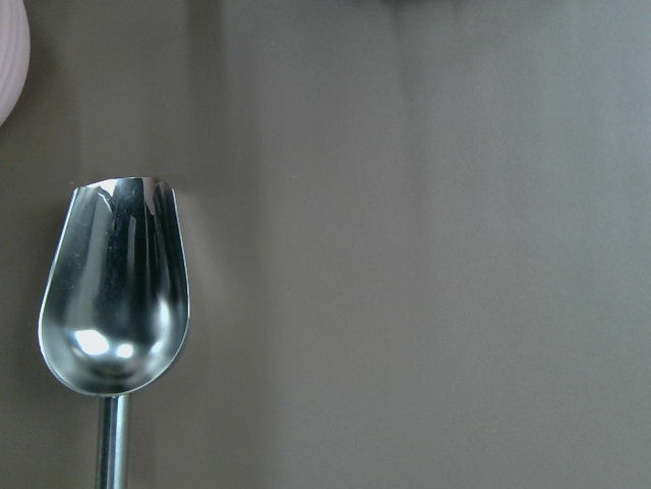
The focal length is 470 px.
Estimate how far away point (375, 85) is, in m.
0.338
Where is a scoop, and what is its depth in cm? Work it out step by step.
Pixel: (114, 316)
Edges: (41, 311), (181, 347)
Apparent size = sqrt((181 - 41)^2 + (347 - 311)^2) = 145 px
True size: about 9.5 cm
Distance = focal length * true size / apparent size = 470 * 9.5 / 145 = 30.8 cm
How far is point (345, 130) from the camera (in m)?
0.338
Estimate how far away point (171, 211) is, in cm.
32.3
